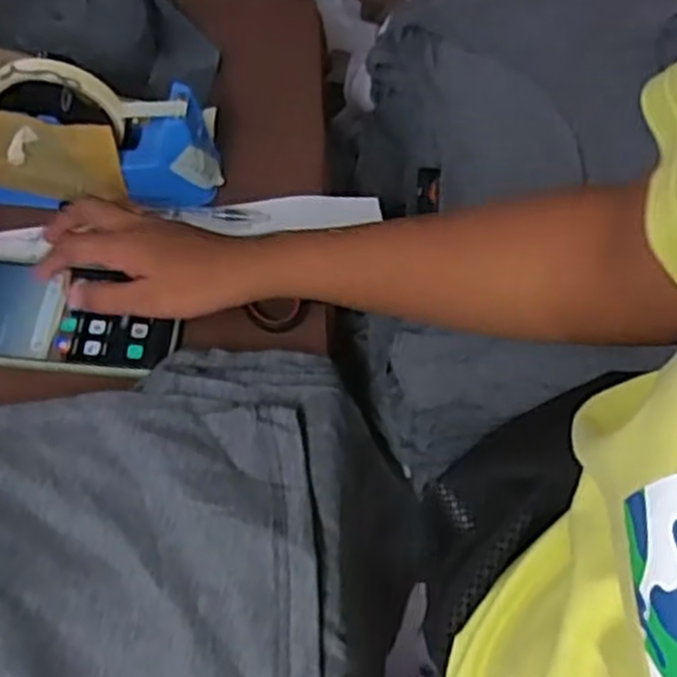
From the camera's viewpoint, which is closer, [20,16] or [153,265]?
[153,265]

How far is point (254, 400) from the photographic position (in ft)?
1.660

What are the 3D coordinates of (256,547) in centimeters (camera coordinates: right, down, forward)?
(-4.6, 11.9, 44.7)

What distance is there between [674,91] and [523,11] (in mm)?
433

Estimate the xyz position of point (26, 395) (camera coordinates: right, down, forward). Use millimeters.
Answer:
(-203, 38, 524)

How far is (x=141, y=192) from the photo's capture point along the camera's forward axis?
0.568m

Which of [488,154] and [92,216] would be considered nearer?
[92,216]

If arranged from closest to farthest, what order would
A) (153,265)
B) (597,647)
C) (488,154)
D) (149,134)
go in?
(597,647), (153,265), (149,134), (488,154)

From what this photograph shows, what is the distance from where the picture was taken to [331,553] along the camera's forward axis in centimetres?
46.5

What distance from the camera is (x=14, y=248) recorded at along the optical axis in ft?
1.869

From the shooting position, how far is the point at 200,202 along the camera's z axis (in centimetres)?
57.9

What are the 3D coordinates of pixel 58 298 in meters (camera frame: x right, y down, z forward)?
(-0.181, -0.025, 0.524)

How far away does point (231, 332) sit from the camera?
1.748 ft

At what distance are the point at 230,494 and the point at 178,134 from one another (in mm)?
243

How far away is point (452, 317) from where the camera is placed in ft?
1.484

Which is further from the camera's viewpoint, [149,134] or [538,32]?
[538,32]

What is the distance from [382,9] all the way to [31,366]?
3.663ft

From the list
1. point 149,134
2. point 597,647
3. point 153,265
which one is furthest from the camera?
point 149,134

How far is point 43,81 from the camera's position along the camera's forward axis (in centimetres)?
51.8

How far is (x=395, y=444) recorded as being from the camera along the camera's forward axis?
605 mm

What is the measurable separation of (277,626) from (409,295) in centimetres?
19.8

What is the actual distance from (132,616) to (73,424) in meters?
0.124

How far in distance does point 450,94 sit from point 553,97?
8.6 centimetres
